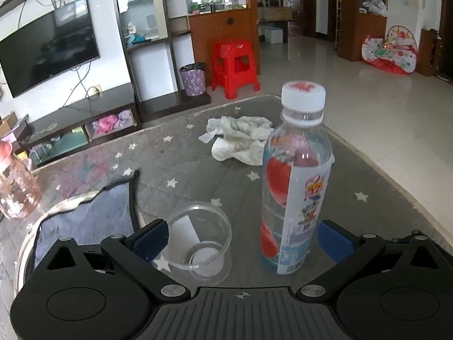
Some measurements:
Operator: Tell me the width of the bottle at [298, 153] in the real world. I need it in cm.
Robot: Probably around 5.5 centimetres.
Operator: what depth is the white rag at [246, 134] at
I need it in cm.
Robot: Roughly 49.9 centimetres.
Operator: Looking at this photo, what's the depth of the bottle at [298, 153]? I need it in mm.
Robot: The depth is 169 millimetres.
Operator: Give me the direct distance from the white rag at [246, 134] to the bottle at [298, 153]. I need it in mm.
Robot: Estimated: 336 millimetres.
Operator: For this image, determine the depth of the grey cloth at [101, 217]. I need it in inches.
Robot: The camera is 14.1 inches from the grey cloth at [101, 217].
